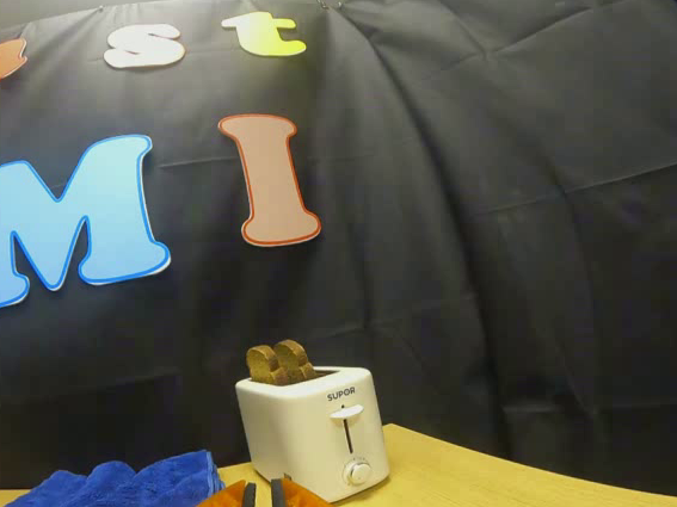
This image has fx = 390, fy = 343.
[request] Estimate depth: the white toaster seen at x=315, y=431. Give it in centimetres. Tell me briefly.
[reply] Its depth is about 30.4 centimeters.
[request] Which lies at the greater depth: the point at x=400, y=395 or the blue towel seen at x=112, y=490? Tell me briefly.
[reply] The point at x=400, y=395 is more distant.
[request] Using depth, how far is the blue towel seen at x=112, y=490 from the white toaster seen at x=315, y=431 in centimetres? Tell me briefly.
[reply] It comes to 25.1 centimeters.
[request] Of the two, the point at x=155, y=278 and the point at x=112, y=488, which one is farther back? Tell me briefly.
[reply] I'd go with the point at x=155, y=278.
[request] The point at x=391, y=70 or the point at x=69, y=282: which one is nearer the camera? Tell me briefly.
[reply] It's the point at x=69, y=282.
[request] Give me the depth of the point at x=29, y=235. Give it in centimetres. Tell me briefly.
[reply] 43.4 centimeters or so.
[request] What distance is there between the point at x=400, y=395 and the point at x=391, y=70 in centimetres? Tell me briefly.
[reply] It's about 72.5 centimeters.
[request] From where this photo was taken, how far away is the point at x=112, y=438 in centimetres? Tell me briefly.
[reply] Close to 40.2 centimeters.
